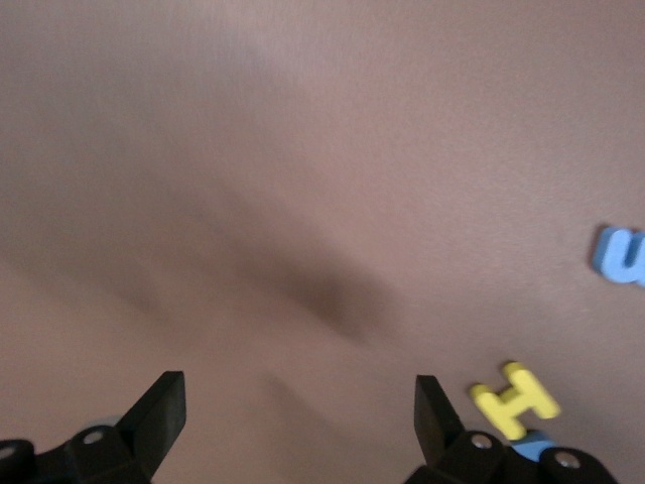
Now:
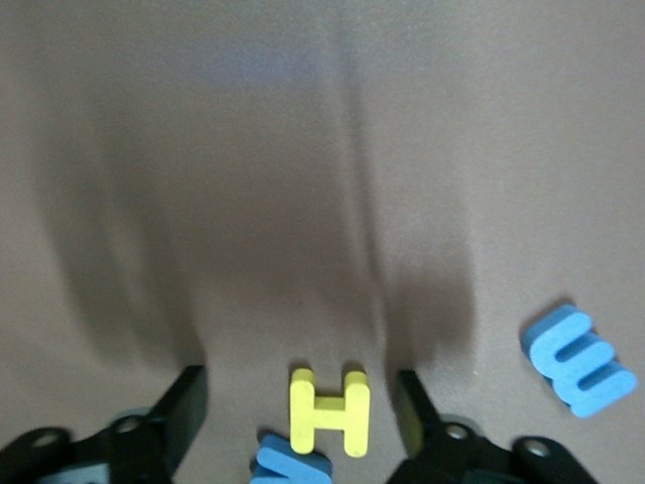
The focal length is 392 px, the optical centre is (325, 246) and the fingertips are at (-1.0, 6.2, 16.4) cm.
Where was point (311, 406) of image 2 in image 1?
[499, 405]
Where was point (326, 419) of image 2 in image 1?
[514, 407]
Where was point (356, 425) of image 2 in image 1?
[536, 397]
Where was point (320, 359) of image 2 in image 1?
[481, 372]
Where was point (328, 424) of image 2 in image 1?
[518, 409]
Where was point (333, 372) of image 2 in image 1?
[494, 374]
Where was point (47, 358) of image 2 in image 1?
out of view
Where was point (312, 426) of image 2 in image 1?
[509, 416]
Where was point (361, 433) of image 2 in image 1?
[545, 400]
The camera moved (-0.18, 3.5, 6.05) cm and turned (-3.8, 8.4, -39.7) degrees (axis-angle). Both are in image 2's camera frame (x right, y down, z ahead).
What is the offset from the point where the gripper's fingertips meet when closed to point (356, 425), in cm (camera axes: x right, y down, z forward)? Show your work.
Match in image 1: (536, 397)
Lens distortion: small
Without the rotation = (536, 397) rotated by (3.8, -8.4, 39.7) degrees = (343, 438)
Disparity in x = 343 − 356 = -13 px
Pixels from centre = 343 − 325 = 18 px
Depth = (focal length × move right − pixels from centre × move ahead) ÷ disparity = (392 × (-0.18) − 18 × 6.05) ÷ (-13) = (-70.56 − 108.9) ÷ (-13) = -179.46 ÷ (-13) = 13.8 cm
Right of the camera = (x − centre x) × depth ÷ focal length = (356 − 325) × 13.8 ÷ 392 = 1.1 cm
Down from the camera = (y − centre y) × depth ÷ focal length = (425 − 246) × 13.8 ÷ 392 = 6.3 cm
From the fingertips = (right, down, depth) − fingertips = (1.1, 6.3, 13.8) − (-1.0, 6.2, 16.4) = (2.1, 0.1, -2.6) cm
Is that point where the fingertips would close? maybe
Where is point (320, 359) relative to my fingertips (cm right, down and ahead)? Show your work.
Match in image 1: (481, 372)
Lens distortion: small, but the point shifts too little to triangulate reliably
Depth by eye ≈ 14.8 cm
Right of the camera = (x − centre x) × depth ÷ focal length = (320 − 325) × 14.8 ÷ 392 = -0.2 cm
Down from the camera = (y − centre y) × depth ÷ focal length = (359 − 246) × 14.8 ÷ 392 = 4.3 cm
From the fingertips = (right, down, depth) − fingertips = (-0.2, 4.3, 14.8) − (-1.0, 6.2, 16.4) = (0.8, -1.9, -1.6) cm
Is that point where the fingertips would close? no
